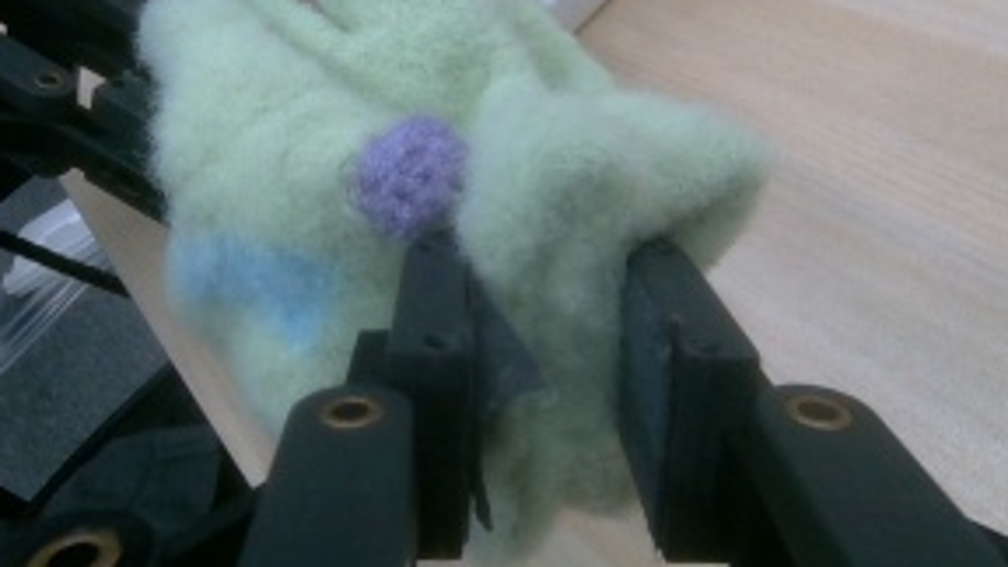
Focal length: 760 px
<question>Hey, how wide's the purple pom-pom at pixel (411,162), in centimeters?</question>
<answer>1.3cm</answer>
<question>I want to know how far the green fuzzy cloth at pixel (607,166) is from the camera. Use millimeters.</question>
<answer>87mm</answer>
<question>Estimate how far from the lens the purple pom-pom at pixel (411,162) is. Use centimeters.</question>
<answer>9.3cm</answer>
